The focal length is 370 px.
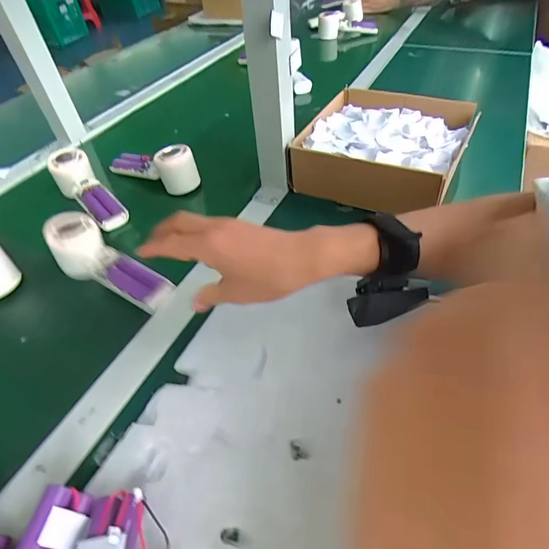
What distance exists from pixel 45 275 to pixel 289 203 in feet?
1.089

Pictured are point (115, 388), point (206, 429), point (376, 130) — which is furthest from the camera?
point (376, 130)

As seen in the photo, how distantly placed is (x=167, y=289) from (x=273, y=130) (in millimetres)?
245

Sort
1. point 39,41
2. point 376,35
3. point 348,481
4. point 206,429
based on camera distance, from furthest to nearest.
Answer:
point 376,35 → point 39,41 → point 206,429 → point 348,481

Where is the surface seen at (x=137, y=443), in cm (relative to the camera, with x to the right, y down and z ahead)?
(-11.2, 13.8, 30.2)

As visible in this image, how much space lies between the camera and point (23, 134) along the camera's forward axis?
2.785 feet

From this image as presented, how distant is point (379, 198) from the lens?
0.477 meters

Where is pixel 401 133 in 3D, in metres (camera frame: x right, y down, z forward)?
(0.170, -0.188, 0.494)

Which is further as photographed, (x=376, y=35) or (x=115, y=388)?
(x=376, y=35)

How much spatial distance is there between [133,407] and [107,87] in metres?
1.333

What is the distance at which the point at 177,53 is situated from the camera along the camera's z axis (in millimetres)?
1369

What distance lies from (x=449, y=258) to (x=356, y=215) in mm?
203

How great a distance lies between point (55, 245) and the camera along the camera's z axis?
1.377 ft

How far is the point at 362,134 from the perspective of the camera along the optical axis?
0.485m

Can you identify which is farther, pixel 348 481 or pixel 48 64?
pixel 48 64

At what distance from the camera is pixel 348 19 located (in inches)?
42.82

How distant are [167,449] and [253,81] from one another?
40.0 cm

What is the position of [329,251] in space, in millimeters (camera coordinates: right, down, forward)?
(45, -19, 299)

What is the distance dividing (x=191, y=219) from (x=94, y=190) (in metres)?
0.302

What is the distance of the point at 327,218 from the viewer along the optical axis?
0.510 m

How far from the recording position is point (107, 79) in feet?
4.195

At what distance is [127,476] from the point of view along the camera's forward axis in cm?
28.4

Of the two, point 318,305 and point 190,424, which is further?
point 318,305
